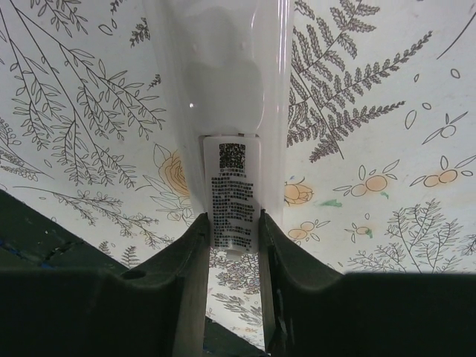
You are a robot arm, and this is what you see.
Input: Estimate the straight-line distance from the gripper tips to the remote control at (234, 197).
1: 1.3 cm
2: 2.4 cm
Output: 2
